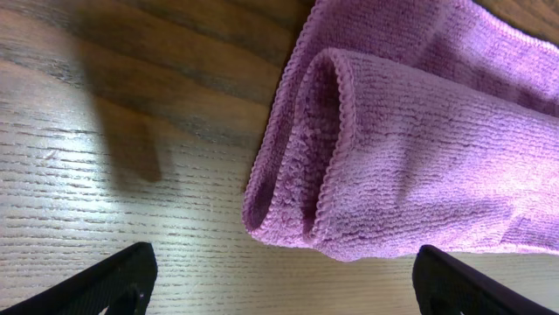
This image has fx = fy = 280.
What is the depth separation between the point at (175, 55) and the point at (323, 276), the farther of the two?
Answer:
Around 76 millimeters, I think.
What's the distance to the point at (438, 56) from the camera position?
Answer:
About 126 millimeters.
Quick one: how much further out is the point at (447, 228) than the point at (198, 139)?
Answer:
The gap is 21 millimeters.
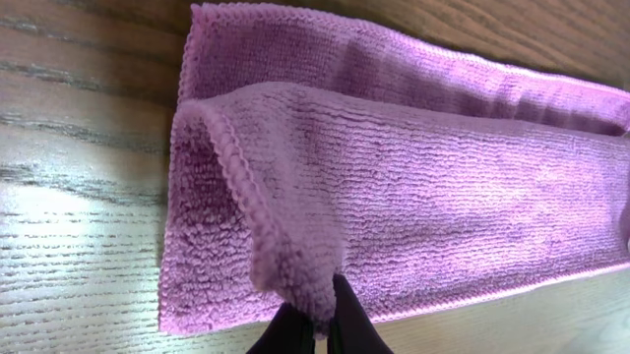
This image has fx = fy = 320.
What's the distance to the point at (93, 136) from the camera position?
Answer:
About 99 millimeters.
Quick one: how much further out is the point at (612, 97) than the point at (421, 46)?
Answer:
The gap is 74 millimeters.
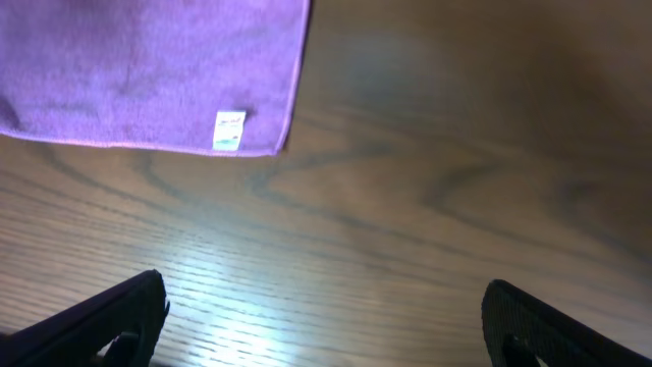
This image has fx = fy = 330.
What's the distance to the point at (243, 100) from the camera position?
Answer:
About 261 millimeters.
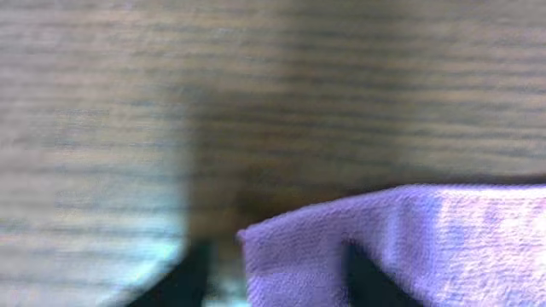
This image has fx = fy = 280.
What's the distance to the point at (354, 267) from the camera position?
Answer:
About 81 millimeters.
